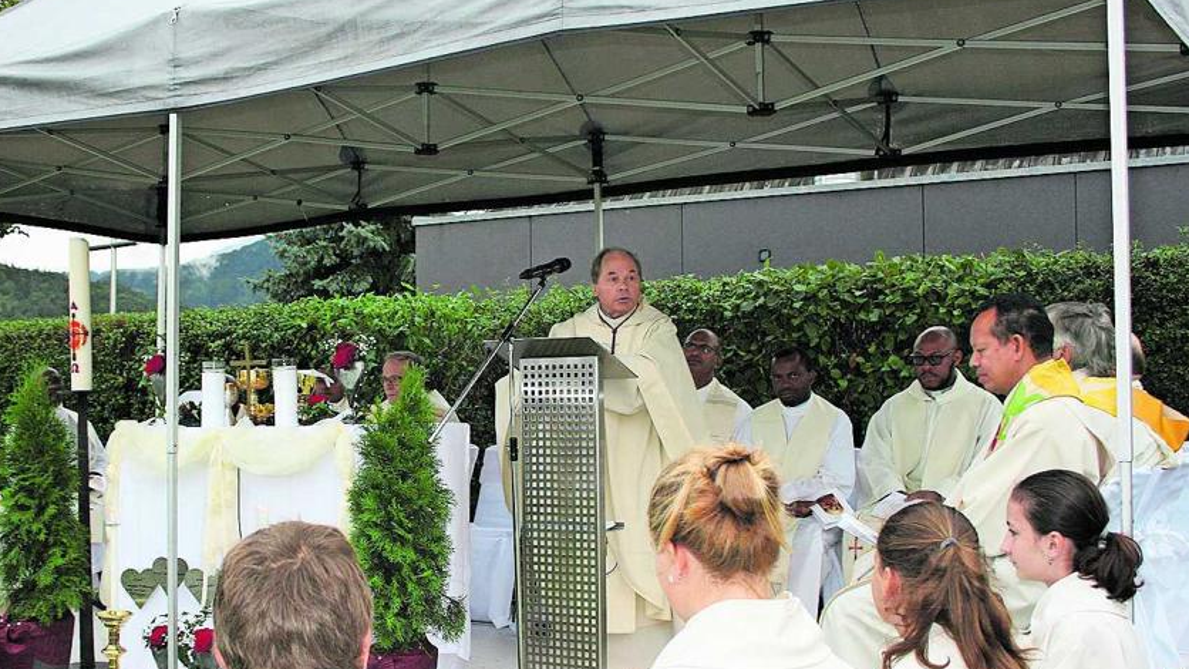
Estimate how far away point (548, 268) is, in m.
5.051
